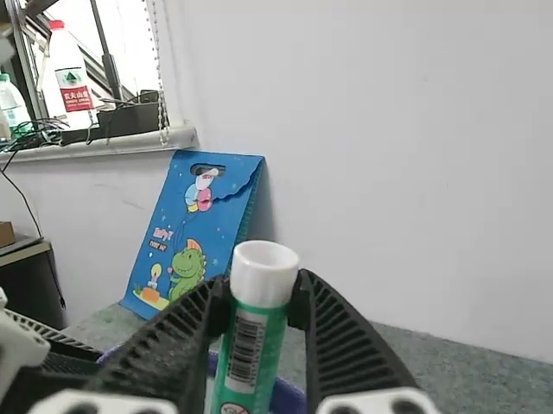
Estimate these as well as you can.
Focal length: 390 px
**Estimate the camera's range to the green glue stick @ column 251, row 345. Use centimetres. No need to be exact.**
12 centimetres

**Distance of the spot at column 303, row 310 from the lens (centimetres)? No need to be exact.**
11 centimetres

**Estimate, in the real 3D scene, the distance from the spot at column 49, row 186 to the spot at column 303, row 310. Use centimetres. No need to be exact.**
104 centimetres

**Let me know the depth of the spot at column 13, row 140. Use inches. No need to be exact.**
44 inches

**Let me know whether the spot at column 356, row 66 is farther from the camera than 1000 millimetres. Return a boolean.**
False

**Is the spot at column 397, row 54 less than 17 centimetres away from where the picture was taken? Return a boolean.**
False

